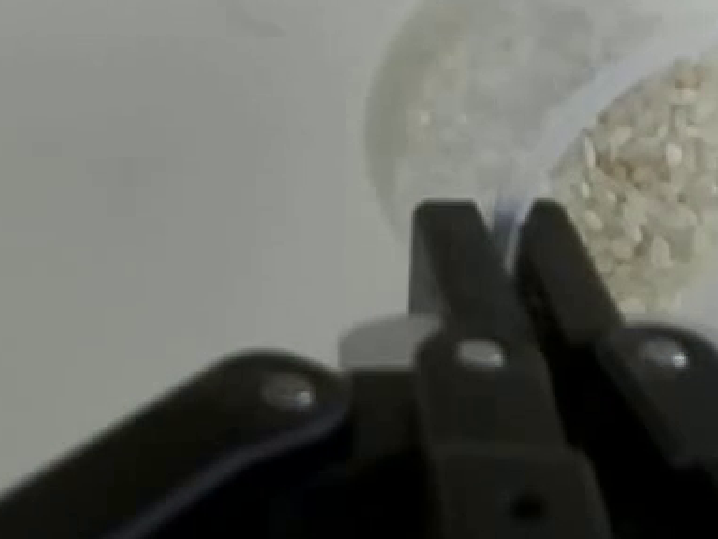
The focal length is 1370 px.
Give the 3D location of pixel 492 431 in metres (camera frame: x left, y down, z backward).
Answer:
(-0.011, 0.013, -0.115)

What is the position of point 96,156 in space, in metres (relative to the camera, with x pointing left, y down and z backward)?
(0.052, -0.022, -0.266)

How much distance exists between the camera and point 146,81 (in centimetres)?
26.2

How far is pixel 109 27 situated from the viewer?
0.839 ft

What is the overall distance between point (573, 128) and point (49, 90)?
0.117m

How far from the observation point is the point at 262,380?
121 millimetres

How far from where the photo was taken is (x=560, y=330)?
0.461 feet

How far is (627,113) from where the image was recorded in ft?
0.680

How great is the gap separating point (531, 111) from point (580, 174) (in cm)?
2.5

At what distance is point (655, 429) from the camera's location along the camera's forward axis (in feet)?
0.390

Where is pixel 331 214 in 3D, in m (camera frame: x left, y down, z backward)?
(0.006, -0.012, -0.283)

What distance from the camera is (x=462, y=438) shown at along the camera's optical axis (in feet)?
0.370

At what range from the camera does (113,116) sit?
0.864 ft

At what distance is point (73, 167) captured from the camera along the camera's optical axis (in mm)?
266

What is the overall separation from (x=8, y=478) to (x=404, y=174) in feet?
0.404
